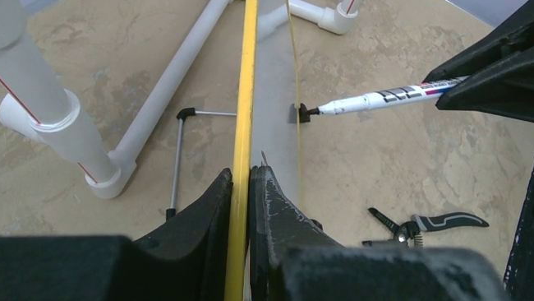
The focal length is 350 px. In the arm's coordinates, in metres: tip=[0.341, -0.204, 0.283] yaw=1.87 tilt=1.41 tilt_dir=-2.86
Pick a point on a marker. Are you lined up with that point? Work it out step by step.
Marker: at (424, 91)
Where the gripper would land if it went straight down: (247, 172)
Error right in the picture ≈ 0.101 m
Error up in the picture ≈ 0.062 m
Picture right, in the arm's axes = (cos(yaw), sin(yaw)) = (cos(1.87), sin(1.87)) = (-0.295, 0.956)
Picture up, in the arm's axes = (-sin(yaw), cos(yaw)) = (-0.956, -0.295)
Move = error right · picture right + error up · picture up = 0.101 · (-0.295, 0.956) + 0.062 · (-0.956, -0.295) = (-0.089, 0.078) m
New position = tip + move = (0.341, -0.204) + (-0.089, 0.078) = (0.252, -0.126) m
Distance to move = √((-0.089)² + 0.078²) = 0.118 m
Lined up (within 0.02 m)? 0.118 ≥ 0.02, so no
